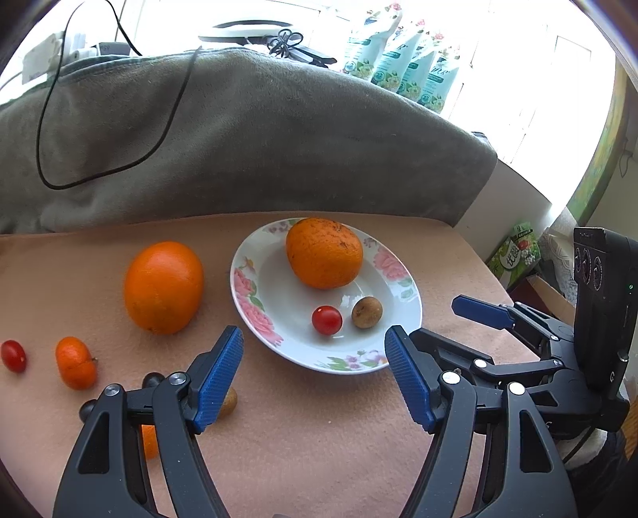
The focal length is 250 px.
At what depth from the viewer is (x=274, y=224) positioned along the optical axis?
253 millimetres

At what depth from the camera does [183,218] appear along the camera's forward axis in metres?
0.242

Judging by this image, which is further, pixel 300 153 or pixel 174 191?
pixel 300 153

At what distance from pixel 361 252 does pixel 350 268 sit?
22 mm

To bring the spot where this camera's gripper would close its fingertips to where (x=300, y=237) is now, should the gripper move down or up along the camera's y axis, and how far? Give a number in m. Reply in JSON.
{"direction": "up", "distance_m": 0.058}

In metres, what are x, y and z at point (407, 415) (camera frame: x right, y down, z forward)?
(0.077, 0.125, 0.165)

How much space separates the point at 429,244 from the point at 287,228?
9.11 inches

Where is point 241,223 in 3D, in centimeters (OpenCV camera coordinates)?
(-8.2, -4.7, 26.6)

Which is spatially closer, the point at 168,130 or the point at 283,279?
the point at 168,130

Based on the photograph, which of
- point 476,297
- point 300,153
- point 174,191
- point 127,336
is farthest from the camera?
point 476,297

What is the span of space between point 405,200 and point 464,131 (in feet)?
0.508

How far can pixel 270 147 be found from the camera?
0.216 meters

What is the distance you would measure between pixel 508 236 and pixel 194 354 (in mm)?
845

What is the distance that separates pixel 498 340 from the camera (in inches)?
9.73

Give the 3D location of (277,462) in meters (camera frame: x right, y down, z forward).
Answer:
(-0.024, 0.132, 0.123)

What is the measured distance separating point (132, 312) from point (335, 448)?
17.2cm

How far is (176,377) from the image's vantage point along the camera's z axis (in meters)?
0.071

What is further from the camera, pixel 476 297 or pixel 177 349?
pixel 476 297

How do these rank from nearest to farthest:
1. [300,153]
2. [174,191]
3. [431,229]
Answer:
1. [174,191]
2. [300,153]
3. [431,229]

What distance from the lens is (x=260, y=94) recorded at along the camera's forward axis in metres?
0.175

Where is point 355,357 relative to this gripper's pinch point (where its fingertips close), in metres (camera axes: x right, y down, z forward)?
(0.031, 0.036, 0.044)

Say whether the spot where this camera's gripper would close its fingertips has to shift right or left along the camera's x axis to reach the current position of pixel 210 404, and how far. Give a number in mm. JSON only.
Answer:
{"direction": "left", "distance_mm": 35}

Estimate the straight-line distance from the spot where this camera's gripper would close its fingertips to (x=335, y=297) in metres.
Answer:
0.107

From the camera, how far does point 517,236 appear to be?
1.849 ft

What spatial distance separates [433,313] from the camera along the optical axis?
25.9cm

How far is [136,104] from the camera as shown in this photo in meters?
0.138

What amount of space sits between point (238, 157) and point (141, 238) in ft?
0.448
